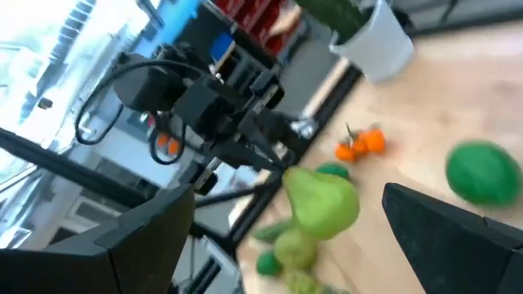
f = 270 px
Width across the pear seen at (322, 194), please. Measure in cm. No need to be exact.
7 centimeters

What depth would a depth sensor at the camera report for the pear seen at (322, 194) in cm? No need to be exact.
27 centimeters

